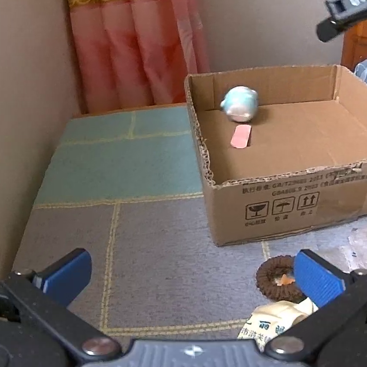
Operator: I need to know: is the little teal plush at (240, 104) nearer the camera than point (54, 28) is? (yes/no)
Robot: Yes.
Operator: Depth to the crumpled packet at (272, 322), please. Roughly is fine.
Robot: 20 centimeters.
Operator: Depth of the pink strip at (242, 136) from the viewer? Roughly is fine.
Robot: 40 centimeters.
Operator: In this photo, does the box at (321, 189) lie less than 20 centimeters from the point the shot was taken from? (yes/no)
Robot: No.
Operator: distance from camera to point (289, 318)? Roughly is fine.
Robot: 19 centimeters.
